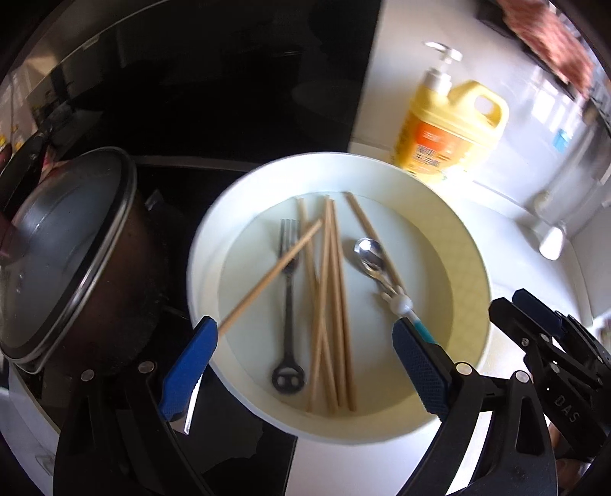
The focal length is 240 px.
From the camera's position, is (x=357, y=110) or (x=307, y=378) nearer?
(x=307, y=378)

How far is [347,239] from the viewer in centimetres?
26.3

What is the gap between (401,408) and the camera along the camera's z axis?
16.2 centimetres

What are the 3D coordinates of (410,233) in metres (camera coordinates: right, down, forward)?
(0.135, -0.028, 0.278)

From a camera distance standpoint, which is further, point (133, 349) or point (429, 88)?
point (429, 88)

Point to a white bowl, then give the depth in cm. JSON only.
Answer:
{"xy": [474, 289], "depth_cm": 20.5}

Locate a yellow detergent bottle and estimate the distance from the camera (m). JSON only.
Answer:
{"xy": [446, 129], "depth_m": 0.220}

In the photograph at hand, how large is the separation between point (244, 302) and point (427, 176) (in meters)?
0.288

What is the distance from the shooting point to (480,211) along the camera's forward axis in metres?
0.366

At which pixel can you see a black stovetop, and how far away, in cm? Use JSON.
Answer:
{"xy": [248, 450], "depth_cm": 16.1}

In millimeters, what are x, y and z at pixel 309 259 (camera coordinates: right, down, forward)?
(5, 4, 240)

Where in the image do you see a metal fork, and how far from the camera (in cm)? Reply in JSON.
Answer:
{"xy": [288, 298], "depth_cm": 22.0}

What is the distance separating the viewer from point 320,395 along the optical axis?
176mm

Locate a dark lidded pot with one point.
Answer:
(64, 260)

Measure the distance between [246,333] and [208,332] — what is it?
0.361 ft

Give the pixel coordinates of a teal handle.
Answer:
(422, 331)

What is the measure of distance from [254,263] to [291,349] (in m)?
0.095

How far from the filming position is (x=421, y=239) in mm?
275

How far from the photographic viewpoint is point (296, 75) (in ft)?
0.706

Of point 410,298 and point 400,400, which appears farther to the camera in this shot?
point 410,298

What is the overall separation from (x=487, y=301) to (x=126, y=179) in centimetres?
31.8

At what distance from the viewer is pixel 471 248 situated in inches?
8.44

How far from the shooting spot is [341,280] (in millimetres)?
232
